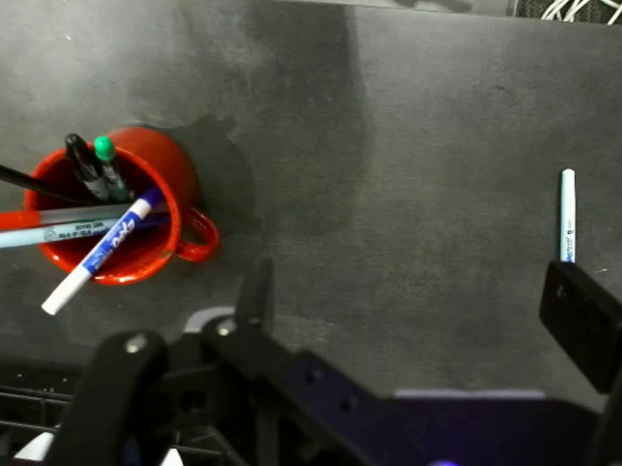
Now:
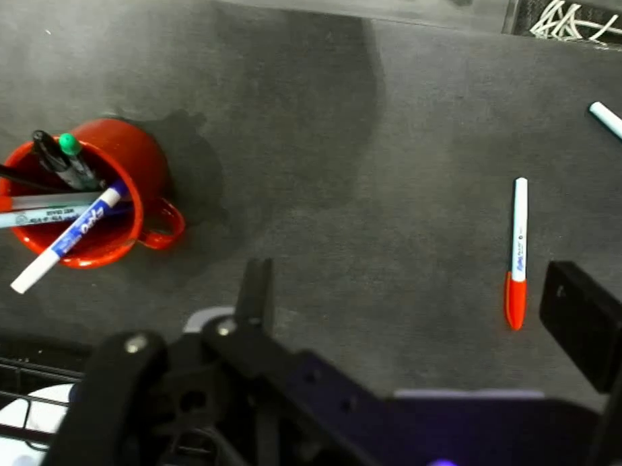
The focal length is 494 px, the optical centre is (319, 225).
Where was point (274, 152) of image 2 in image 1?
[309, 155]
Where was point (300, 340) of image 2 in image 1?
[337, 353]
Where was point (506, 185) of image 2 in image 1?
[552, 178]
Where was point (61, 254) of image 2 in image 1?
[93, 271]
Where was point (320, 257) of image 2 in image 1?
[358, 263]
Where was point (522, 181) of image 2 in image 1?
[568, 173]
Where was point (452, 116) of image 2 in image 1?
[493, 108]
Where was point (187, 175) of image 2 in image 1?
[217, 184]
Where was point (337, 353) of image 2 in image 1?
[378, 365]
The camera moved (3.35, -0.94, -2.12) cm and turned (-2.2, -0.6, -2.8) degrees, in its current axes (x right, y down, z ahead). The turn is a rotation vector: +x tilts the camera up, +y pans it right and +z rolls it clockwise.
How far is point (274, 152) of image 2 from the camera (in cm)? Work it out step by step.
In image 1: (309, 155)
Lens distortion: small
Without the rotation = (309, 155) rotated by (2.2, 0.6, 2.8) degrees = (318, 135)
Parallax in x = 318 − 274 = 44 px
Pixels from centre = 318 − 319 = -1 px
Depth = (focal length × move right − pixels from centre × move ahead) / parallax = (494 × 3.35 − (-1) × (-2.12)) / 44 = (1654.9 − 2.12) / 44 = 1652.78 / 44 = 37.6 cm
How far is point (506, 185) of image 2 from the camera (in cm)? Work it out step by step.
In image 1: (552, 178)
Lens distortion: small
Without the rotation = (552, 178) rotated by (2.2, 0.6, 2.8) degrees = (562, 170)
Parallax in x = 562 − 506 = 56 px
Pixels from centre = 562 − 319 = 243 px
Depth = (focal length × move right − pixels from centre × move ahead) / parallax = (494 × 3.35 − 243 × (-2.12)) / 56 = (1654.9 − (-515.16)) / 56 = 2170.06 / 56 = 38.8 cm
